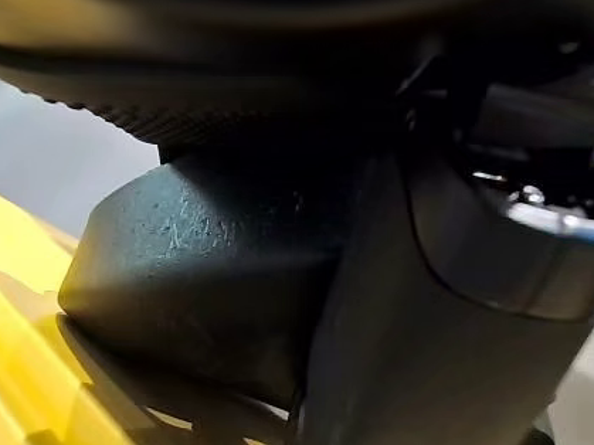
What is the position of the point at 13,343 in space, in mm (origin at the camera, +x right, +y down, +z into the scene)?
(-60, 26, 90)

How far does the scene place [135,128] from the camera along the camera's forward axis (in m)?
0.074

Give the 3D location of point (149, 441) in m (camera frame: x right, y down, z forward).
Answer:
(-0.027, 0.041, 0.080)

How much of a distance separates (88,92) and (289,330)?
5.3cm

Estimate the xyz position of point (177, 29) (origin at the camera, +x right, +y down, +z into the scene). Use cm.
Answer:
(-1.4, -2.2, 5.0)

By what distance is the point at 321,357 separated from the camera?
0.076m

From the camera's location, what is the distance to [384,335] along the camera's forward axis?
0.064m

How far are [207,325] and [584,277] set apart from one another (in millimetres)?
64

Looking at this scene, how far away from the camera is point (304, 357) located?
86 mm

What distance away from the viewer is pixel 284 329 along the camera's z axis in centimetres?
8.3

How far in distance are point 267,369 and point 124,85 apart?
61 millimetres

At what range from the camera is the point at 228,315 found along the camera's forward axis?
83 mm

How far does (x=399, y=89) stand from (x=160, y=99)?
32 millimetres

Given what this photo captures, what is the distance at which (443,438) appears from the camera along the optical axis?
72 mm

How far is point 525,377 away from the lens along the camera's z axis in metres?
0.063

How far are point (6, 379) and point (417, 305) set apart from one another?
0.266ft

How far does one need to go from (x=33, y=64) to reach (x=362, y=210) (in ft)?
0.162

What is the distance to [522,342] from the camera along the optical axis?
6.0 cm
